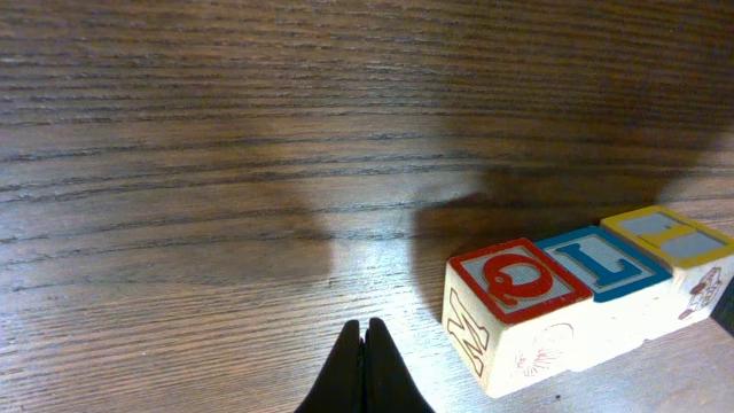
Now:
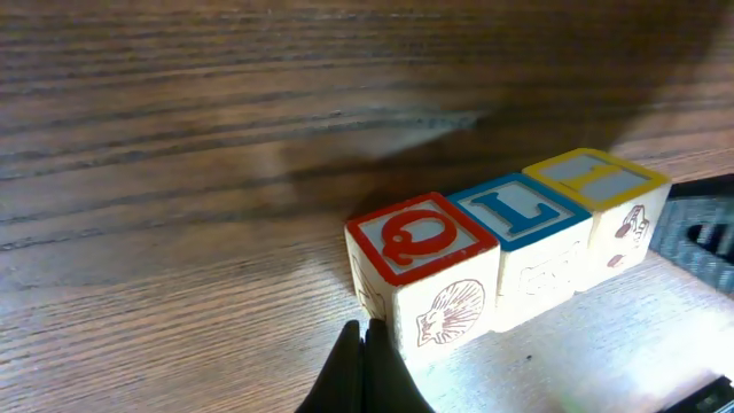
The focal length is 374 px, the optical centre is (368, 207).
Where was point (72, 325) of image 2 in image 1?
[182, 318]
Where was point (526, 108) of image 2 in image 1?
[599, 163]
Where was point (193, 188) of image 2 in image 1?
[307, 209]
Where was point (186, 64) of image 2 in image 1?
[327, 104]
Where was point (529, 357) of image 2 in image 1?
[559, 397]
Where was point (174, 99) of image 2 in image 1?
[311, 131]
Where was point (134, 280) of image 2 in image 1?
[240, 284]
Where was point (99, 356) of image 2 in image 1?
[195, 349]
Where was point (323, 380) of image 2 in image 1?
on the gripper
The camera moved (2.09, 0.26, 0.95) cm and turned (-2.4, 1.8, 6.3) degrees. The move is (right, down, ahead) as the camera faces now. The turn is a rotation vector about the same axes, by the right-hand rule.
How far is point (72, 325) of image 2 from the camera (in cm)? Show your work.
Match in image 1: (182, 318)
Lens distortion: small
With the camera's turn undone = (182, 318) rotated by (2.4, -1.8, -6.3) degrees = (182, 323)
Parallax in x = 182 - 72 = 110 px
Pixels from centre = 182 - 368 = -186 px
Depth = (focal length · move right - pixels from centre · move ahead) / parallax = (374 · 2.09 - (-186) · 0.95) / 110 = (781.66 - (-176.7)) / 110 = 958.36 / 110 = 8.7 cm
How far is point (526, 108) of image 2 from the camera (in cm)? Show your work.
Match in image 1: (599, 163)
Lens distortion: small
With the camera's turn undone = (599, 163) rotated by (2.4, -1.8, -6.3) degrees = (578, 124)
Parallax in x = 578 - 526 = 52 px
Pixels from centre = 578 - 368 = 210 px
Depth = (focal length · move right - pixels from centre · move ahead) / parallax = (374 · 2.09 - 210 · 0.95) / 52 = (781.66 - 199.5) / 52 = 582.16 / 52 = 11.2 cm
